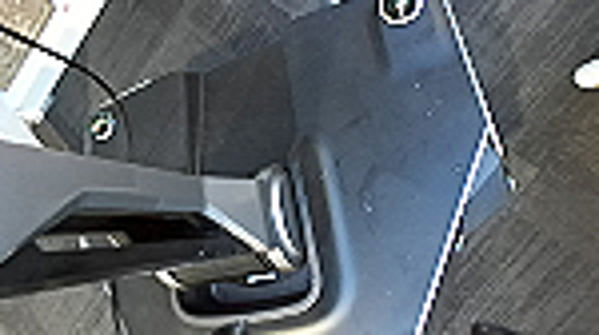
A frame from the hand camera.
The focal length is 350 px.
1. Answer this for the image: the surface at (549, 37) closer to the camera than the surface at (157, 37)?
yes
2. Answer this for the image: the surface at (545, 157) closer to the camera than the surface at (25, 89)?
yes
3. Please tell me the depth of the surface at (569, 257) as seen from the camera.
about 572 millimetres
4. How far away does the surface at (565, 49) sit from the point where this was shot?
about 611 millimetres
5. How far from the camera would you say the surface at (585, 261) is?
about 566 millimetres
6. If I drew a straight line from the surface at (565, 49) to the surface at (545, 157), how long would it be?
about 194 millimetres
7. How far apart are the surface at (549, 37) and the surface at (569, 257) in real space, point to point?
about 383 millimetres
